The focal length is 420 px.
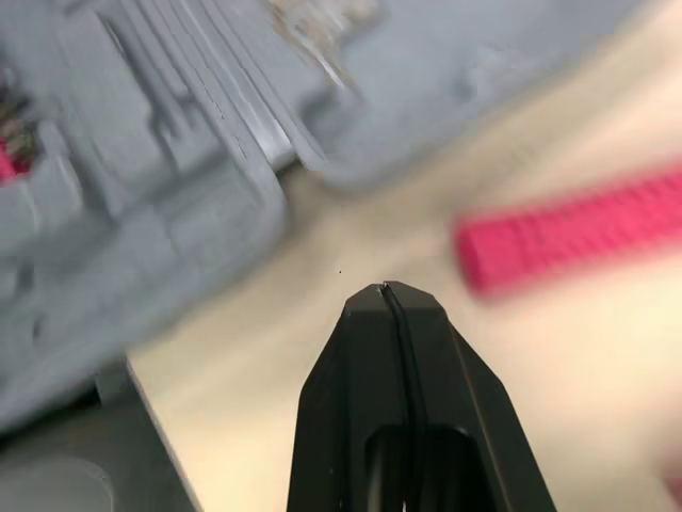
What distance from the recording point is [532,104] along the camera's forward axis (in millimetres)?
136

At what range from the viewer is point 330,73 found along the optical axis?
5.42 inches

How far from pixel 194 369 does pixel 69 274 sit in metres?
0.05

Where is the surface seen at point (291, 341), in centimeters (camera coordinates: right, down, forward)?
(-1.7, 2.7, 13.4)

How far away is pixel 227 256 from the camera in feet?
0.40

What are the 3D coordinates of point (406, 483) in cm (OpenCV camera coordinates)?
(0.9, 3.3, 6.1)

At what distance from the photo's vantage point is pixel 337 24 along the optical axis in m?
0.14

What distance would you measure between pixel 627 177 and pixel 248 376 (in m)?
0.14

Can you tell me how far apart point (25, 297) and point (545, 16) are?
0.639 ft

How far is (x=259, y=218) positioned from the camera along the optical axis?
0.12m

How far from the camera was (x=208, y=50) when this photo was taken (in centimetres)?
13.4

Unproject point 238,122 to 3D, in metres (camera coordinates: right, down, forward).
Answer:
(-0.033, -0.042, 0.130)

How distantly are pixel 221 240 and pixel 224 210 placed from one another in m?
0.01

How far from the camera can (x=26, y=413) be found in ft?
0.40

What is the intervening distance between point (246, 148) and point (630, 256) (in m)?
0.12

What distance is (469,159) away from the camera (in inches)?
5.35

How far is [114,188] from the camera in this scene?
0.453 ft

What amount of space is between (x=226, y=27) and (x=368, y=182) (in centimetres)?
7.4
